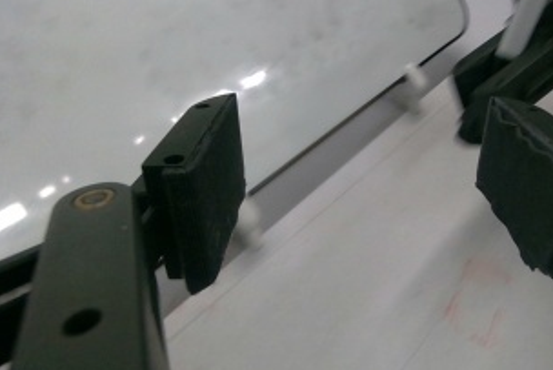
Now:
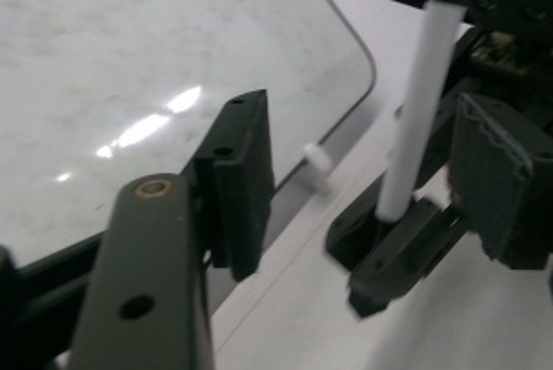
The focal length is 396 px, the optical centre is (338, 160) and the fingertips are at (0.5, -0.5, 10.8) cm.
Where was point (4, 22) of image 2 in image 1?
out of view
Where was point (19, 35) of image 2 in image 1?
out of view
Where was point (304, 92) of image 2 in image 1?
[408, 22]
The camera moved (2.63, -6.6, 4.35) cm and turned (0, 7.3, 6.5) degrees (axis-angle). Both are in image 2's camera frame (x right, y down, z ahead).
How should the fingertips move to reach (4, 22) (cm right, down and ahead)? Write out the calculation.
Same point in image 1: out of view, so can't triangulate
Depth by eye ~ 18.0 cm
Right of the camera = (x - centre x) * depth / focal length = (4 - 338) * 18.0 / 396 = -15.2 cm
Down from the camera = (y - centre y) * depth / focal length = (22 - 160) * 18.0 / 396 = -6.3 cm
From the fingertips = (right, down, depth) - fingertips = (-15.2, -6.3, 18.0) - (0.5, -0.5, 10.8) = (-15.7, -5.8, 7.2) cm
Would the fingertips close on that exact spot? no
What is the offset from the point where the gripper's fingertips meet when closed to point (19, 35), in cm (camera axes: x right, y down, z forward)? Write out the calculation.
Same point in image 1: out of view, so can't triangulate
Depth by eye ~ 18.3 cm
Right of the camera ~ -14.9 cm
Down from the camera ~ -5.8 cm
From the fingertips = (right, down, depth) - fingertips = (-14.9, -5.8, 18.3) - (0.5, -0.5, 10.8) = (-15.4, -5.3, 7.5) cm
Would the fingertips close on that exact spot? no
